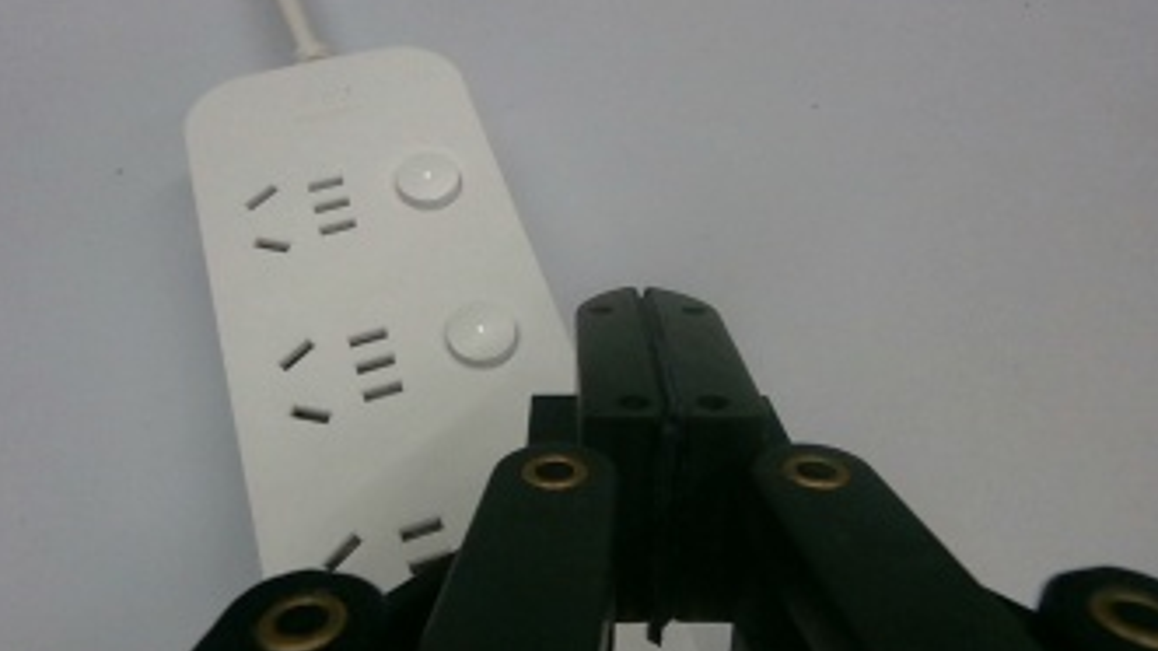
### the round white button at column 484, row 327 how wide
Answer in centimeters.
1.4 cm

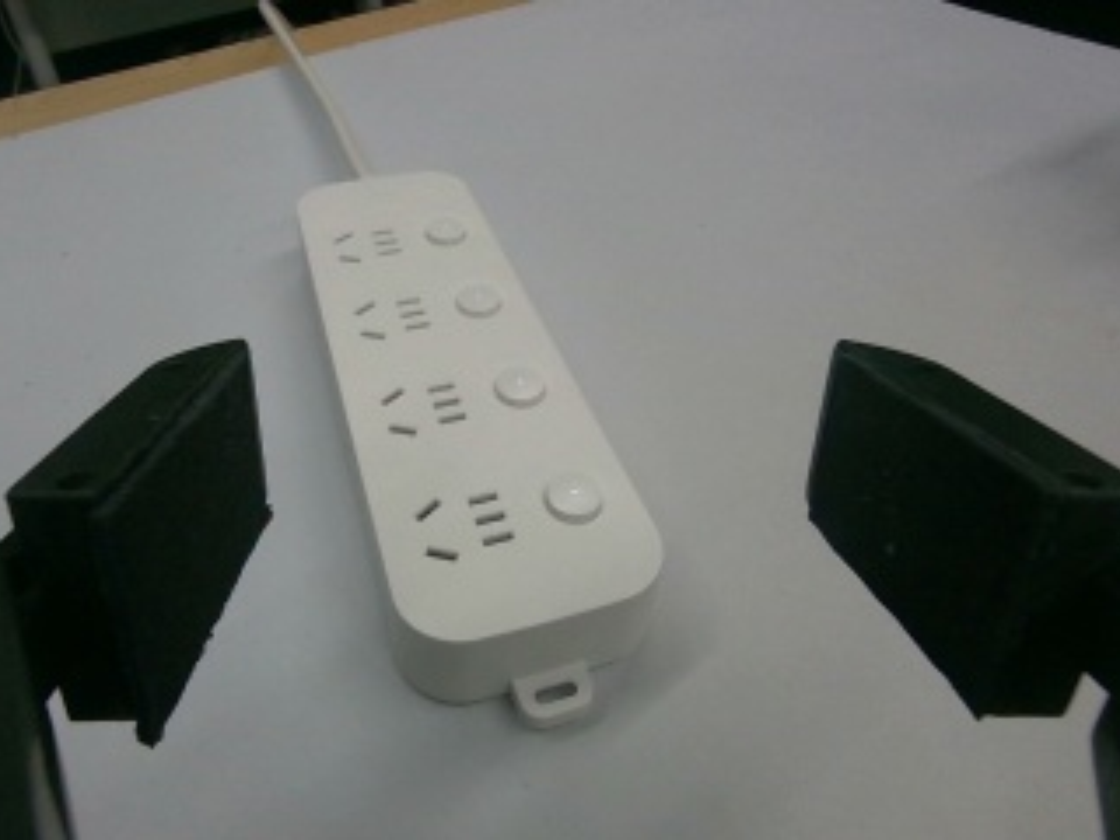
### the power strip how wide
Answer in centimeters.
6.7 cm

